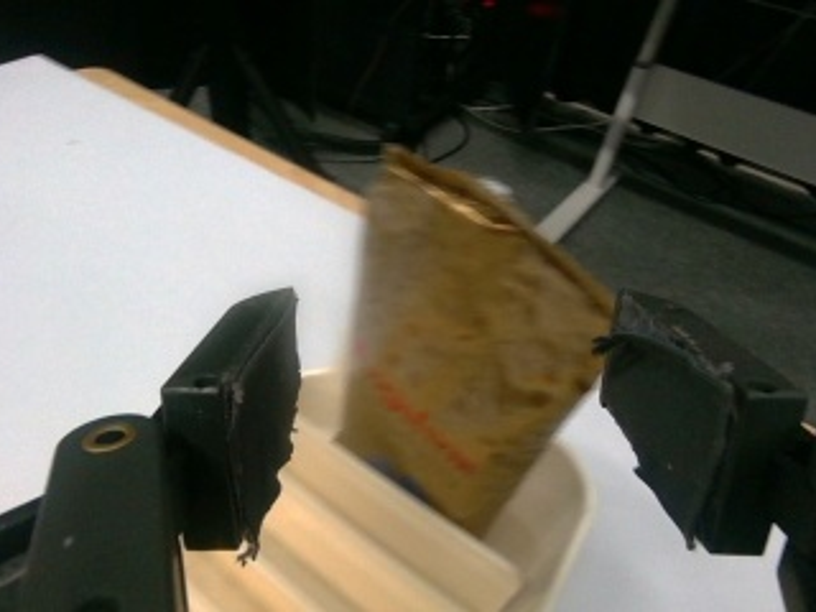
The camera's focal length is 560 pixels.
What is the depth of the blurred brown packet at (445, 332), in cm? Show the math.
Actual size ≈ 7.8 cm
Endpoints: (362, 274), (565, 416)
Size in the image = √((565 - 362)² + (416 - 274)²) = 248 px
Depth = focal length × actual size / size in the image = 560 × 7.8 / 248 = 17.6 cm
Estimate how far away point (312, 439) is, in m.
0.233
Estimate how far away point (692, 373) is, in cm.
7.6
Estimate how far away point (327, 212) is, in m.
0.447
